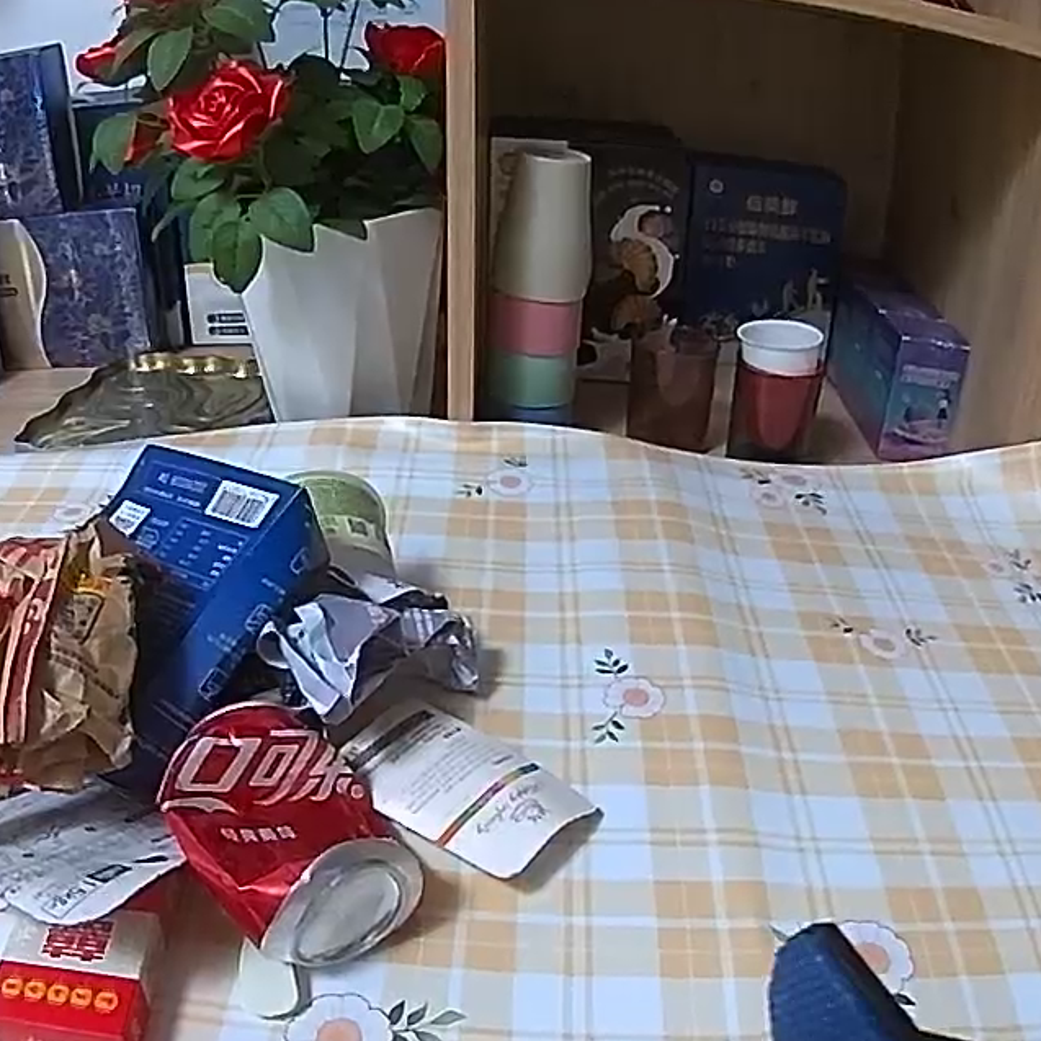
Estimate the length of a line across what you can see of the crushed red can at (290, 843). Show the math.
True size ≈ 10.8 cm
Endpoints: (194, 725), (375, 947)
Apparent size = sqrt((375 - 194)^2 + (947 - 725)^2) = 286 px
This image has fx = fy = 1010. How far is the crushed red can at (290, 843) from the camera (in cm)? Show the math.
Distance from the camera = focal length * true size / apparent size = 1010 * 10.8 / 286 = 38.1 cm
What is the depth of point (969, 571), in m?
0.581
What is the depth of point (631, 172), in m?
0.750
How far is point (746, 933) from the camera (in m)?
0.375
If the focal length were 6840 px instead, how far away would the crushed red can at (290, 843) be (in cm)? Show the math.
Distance from the camera = focal length * true size / apparent size = 6840 * 10.8 / 286 = 258.3 cm
